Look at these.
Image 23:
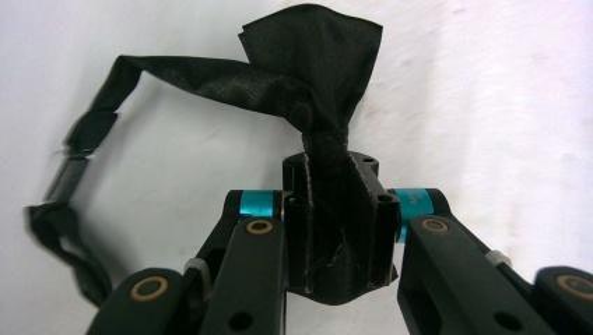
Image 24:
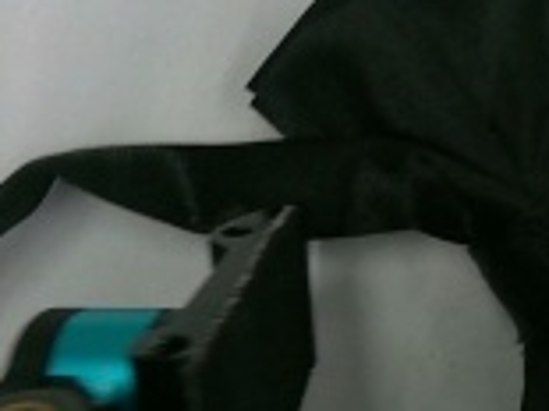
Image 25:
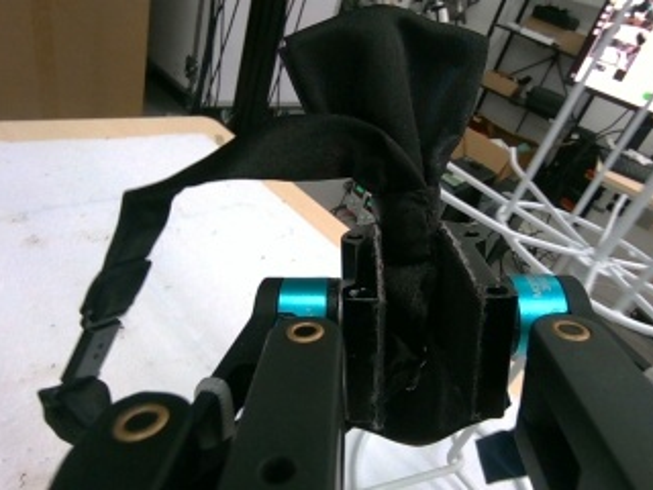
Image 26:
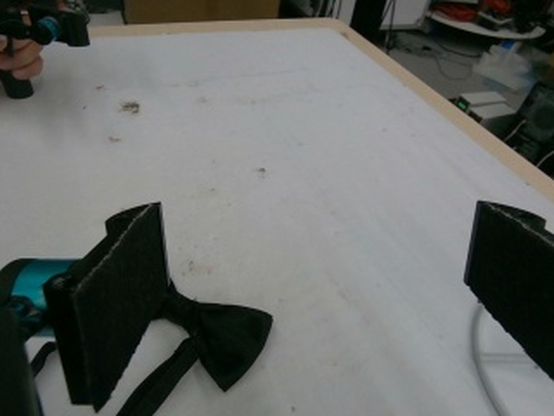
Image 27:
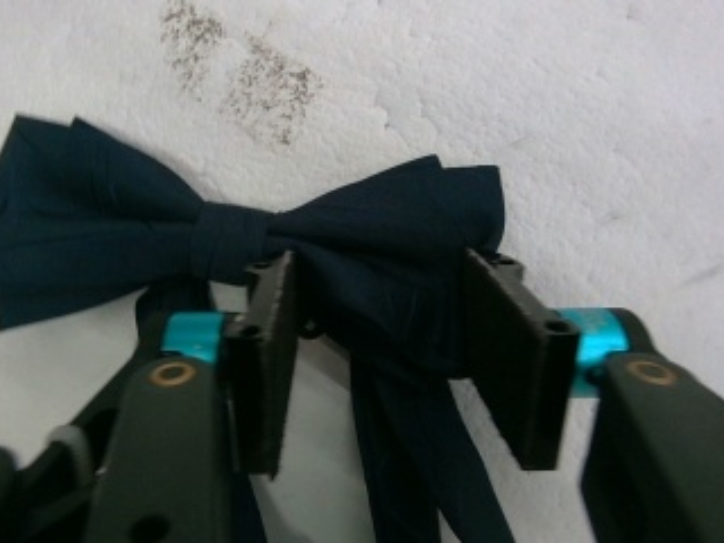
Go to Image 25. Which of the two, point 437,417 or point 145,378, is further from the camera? point 145,378
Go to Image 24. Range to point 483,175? roughly 10.0 cm
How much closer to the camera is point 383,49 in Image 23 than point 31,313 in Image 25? 21.3 cm
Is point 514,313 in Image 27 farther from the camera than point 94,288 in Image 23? nope
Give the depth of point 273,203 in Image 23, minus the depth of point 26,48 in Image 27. -4.6 cm
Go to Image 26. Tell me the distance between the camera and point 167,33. roughly 51.2 cm
